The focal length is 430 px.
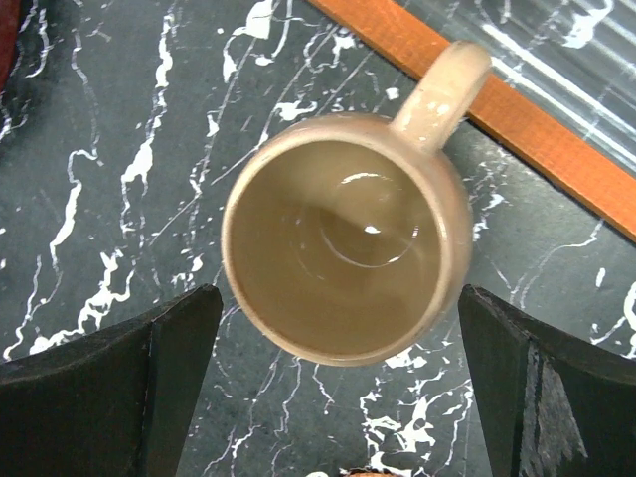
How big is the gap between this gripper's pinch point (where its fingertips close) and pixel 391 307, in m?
0.041

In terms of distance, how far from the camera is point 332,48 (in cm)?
22.2

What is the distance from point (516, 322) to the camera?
0.100 m

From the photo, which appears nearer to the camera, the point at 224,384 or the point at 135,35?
the point at 135,35

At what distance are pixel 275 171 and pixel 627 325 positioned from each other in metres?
0.196

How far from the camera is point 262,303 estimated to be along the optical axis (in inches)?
6.70

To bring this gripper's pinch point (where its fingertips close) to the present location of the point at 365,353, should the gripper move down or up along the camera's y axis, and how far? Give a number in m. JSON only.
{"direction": "down", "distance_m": 0.023}

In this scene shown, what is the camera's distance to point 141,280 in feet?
0.936

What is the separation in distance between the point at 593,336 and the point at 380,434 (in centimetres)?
13.7

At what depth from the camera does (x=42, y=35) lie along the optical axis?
0.267 meters

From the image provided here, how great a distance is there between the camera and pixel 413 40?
188 mm

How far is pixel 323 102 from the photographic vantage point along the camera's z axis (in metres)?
0.229

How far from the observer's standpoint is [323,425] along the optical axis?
27.2 cm

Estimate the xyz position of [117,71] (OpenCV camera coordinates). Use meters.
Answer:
(-0.114, -0.096, 0.258)

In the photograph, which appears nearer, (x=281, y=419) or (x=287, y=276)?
(x=287, y=276)

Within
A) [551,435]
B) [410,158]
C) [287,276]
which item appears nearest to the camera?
[551,435]

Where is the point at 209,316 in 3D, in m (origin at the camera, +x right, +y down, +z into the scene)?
(-0.034, 0.025, 0.140)

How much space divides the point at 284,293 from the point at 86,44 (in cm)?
19.6

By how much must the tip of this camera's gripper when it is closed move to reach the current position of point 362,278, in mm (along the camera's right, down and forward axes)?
(15, 1, 63)

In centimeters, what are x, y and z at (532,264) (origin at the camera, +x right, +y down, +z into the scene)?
(11.3, 1.4, 21.6)

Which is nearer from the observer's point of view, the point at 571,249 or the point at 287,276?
the point at 287,276

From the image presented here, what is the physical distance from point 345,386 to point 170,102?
0.640 feet

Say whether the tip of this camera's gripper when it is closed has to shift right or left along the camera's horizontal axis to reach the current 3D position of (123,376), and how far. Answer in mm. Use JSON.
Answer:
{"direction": "left", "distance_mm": 46}

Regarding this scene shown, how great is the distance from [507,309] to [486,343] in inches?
0.45

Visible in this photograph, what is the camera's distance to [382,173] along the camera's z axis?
0.695ft

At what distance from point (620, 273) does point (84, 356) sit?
9.12 inches

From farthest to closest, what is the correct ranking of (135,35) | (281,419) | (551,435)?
(281,419) → (135,35) → (551,435)
